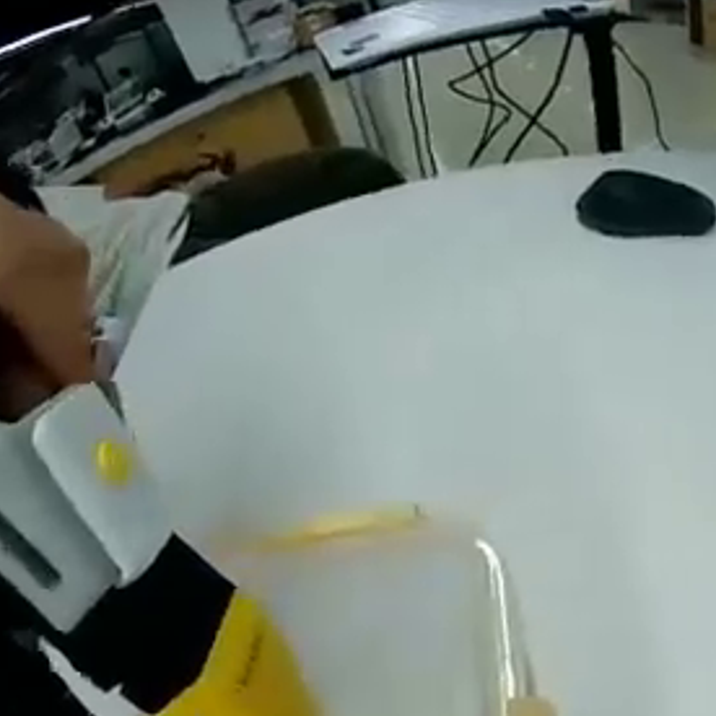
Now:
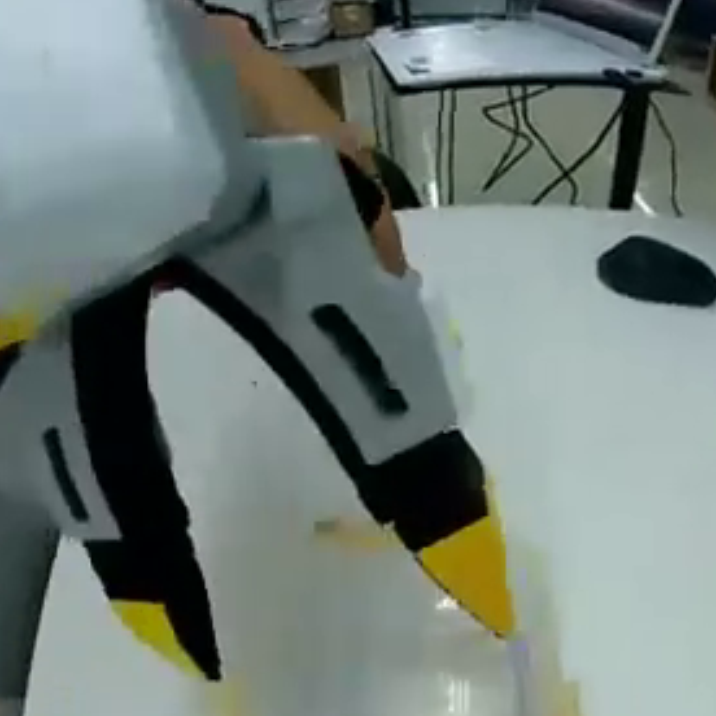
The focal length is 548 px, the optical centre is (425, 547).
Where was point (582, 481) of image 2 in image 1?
[574, 442]
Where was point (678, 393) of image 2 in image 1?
[680, 328]
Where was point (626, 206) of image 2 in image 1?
[613, 150]
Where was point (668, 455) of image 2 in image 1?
[674, 399]
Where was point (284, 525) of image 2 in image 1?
[249, 536]
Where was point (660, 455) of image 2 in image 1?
[665, 400]
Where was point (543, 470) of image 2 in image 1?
[528, 437]
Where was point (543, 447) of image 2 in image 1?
[527, 410]
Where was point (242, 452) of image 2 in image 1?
[209, 465]
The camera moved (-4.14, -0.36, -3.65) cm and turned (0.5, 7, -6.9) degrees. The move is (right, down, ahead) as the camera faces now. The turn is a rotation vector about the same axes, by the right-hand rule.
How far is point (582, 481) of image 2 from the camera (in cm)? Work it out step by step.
Same point in image 1: (574, 442)
Lens distortion: small
Corrected for the turn = (574, 442) rotated by (-0.5, -7, 6.9) degrees = (515, 464)
Shift in x = 515 − 582 = -67 px
Pixels from centre = 515 − 425 = 90 px
Depth = (focal length × move right − pixels from centre × move ahead) / shift = (548 × (-4.14) − 90 × (-3.65)) / (-67) = (-2268.72 − (-328.5)) / (-67) = -1940.22 / (-67) = 29.0 cm
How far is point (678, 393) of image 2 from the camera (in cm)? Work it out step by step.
Same point in image 1: (680, 328)
Lens distortion: too large to triangulate
Depth by eye ≈ 32.0 cm
